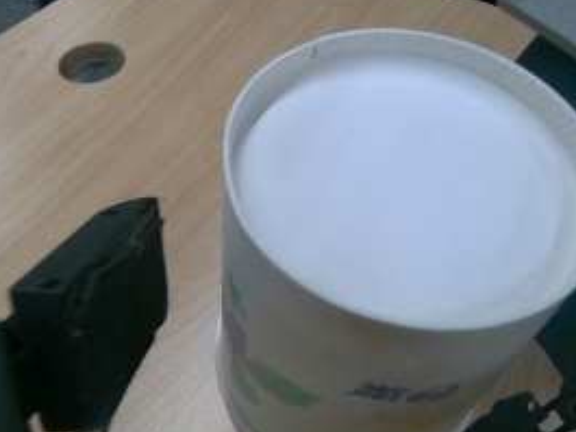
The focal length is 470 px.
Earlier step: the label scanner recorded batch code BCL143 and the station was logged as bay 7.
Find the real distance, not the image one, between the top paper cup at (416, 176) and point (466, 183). 0.4 inches
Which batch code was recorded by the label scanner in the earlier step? The recorded batch code was BCL143.
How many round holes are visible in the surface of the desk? There is one round hole visible in the desk.
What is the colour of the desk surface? Light brown
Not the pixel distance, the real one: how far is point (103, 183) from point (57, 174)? 1.2 inches
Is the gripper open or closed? Open
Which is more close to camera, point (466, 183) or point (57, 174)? point (466, 183)
